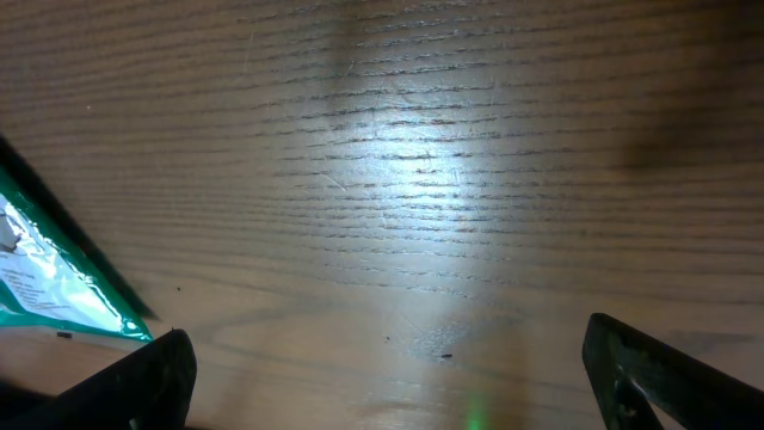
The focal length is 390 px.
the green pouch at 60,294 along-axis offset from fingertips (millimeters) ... 92
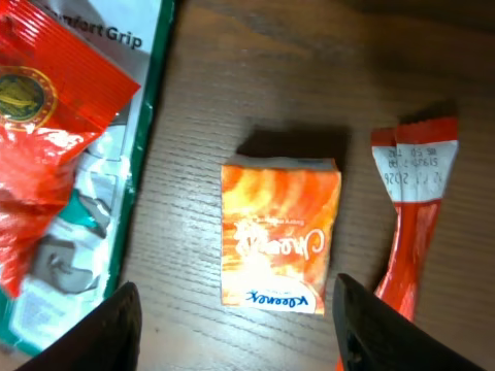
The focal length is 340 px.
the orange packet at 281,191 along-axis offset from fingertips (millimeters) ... 57
